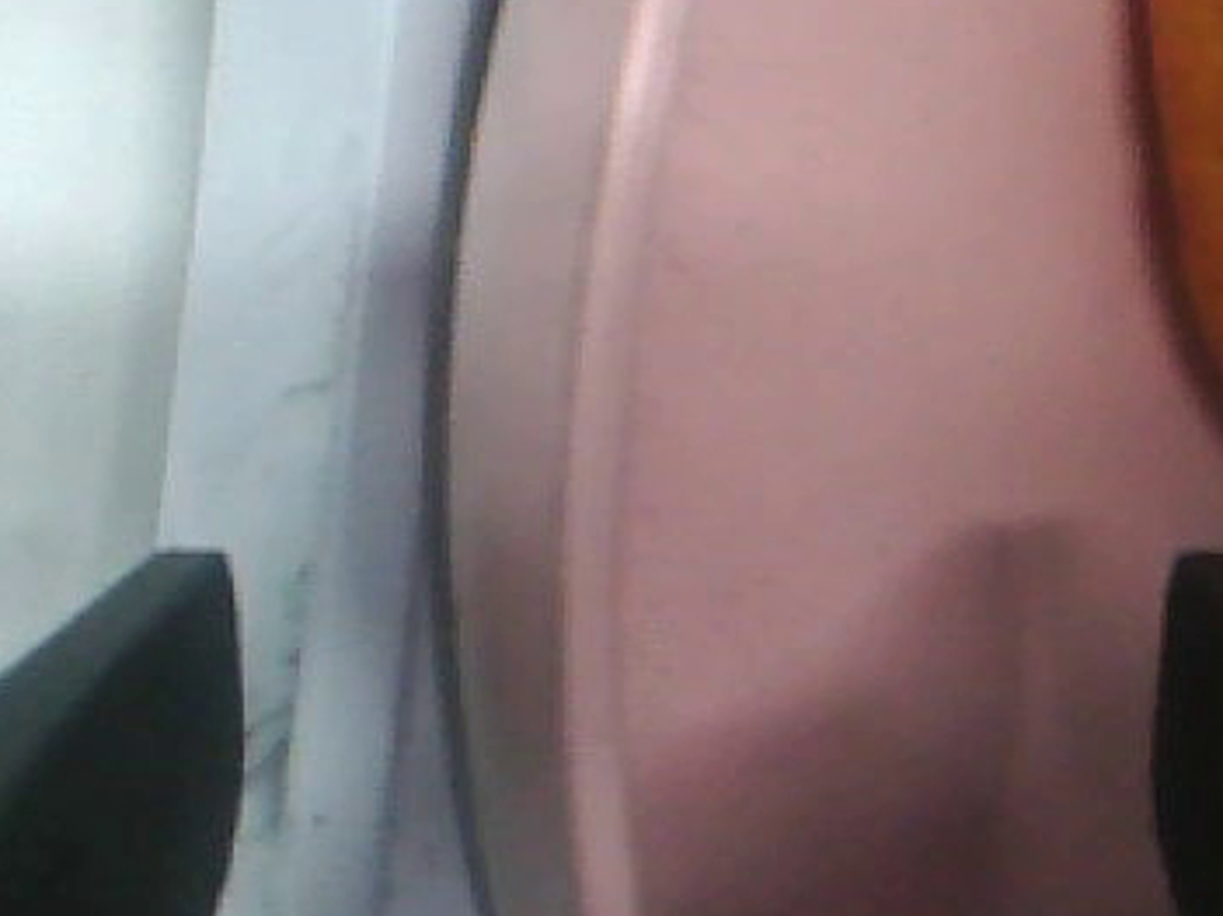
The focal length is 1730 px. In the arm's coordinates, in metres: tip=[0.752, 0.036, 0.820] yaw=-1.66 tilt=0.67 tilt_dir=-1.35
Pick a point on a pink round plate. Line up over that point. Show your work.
Pink round plate: at (813, 325)
Where the gripper would land: (649, 636)
Error right in the picture ≈ 0.019 m
Error up in the picture ≈ 0.020 m
Picture right, in the arm's axes = (cos(yaw), sin(yaw)) = (cos(-1.66), sin(-1.66)) = (-0.089, -0.996)
Picture up, in the arm's axes = (-sin(yaw), cos(yaw)) = (0.996, -0.089)
Move = error right · picture right + error up · picture up = 0.019 · (-0.089, -0.996) + 0.020 · (0.996, -0.089) = (0.018, -0.021) m
Target = tip + move = (0.752, 0.036) + (0.018, -0.021) = (0.770, 0.015) m
Length of the move = √(0.018² + (-0.021)²) = 0.028 m
Lined up before the move (within 0.02 m)? 0.028 ≥ 0.02, so no
